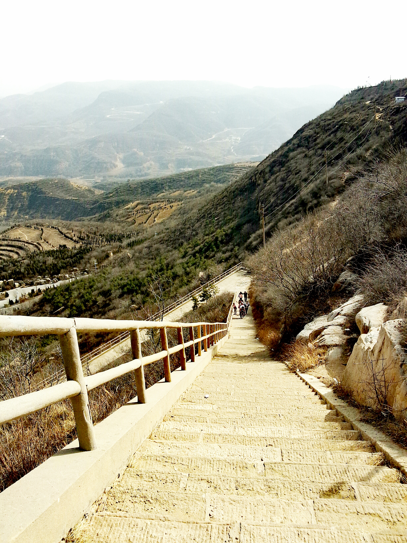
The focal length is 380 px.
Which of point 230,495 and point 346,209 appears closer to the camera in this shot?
point 230,495

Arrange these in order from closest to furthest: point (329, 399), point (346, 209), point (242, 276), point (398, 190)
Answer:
point (329, 399), point (398, 190), point (346, 209), point (242, 276)

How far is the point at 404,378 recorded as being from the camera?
3.43 meters

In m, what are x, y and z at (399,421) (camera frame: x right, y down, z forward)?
(1.70, 1.30, 3.27)

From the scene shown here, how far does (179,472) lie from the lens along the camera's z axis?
8.00 ft

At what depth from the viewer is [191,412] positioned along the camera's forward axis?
3988mm

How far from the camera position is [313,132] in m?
55.7

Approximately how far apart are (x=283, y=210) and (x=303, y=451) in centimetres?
4103

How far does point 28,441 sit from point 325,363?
595 centimetres

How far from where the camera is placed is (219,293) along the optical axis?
31516mm

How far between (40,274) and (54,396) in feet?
251

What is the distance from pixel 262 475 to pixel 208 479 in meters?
0.37

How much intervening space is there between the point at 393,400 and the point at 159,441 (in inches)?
87.9

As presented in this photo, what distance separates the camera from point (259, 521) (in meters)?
1.94

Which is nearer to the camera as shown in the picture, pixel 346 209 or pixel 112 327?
pixel 112 327

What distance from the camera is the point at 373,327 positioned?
5.63 meters

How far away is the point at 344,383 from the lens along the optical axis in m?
4.98

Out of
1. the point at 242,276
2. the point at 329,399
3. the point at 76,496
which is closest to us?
the point at 76,496

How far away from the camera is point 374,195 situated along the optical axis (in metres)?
13.2

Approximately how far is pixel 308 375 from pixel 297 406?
2730 millimetres

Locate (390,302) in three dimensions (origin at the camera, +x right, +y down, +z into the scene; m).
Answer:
(3.27, 0.54, 6.59)

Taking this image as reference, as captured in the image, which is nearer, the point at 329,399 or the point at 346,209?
the point at 329,399

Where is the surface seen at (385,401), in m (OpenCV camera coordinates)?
(1.81, 1.29, 3.75)
